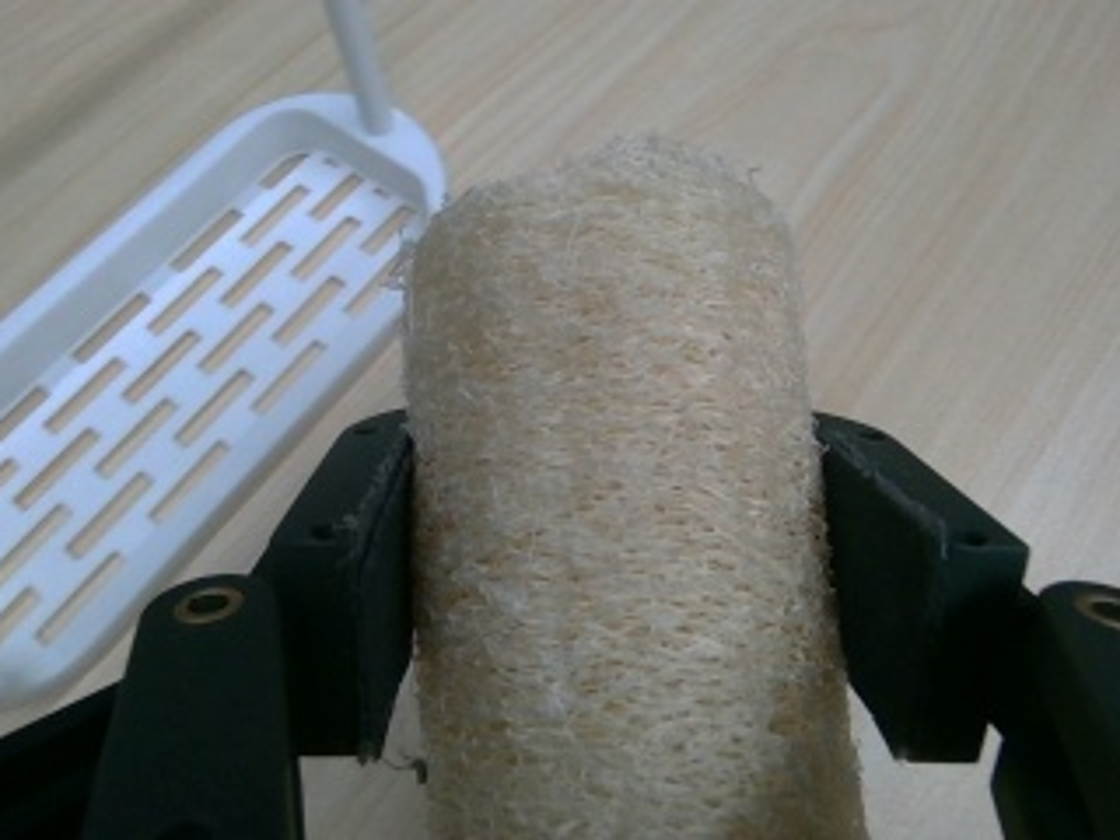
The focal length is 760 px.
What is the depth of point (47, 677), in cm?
15.0
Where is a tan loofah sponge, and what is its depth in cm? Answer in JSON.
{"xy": [614, 509], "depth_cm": 6.2}
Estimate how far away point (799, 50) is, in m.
0.218
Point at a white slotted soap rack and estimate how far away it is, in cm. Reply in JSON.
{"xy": [131, 421], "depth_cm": 17.5}
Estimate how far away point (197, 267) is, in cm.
19.0
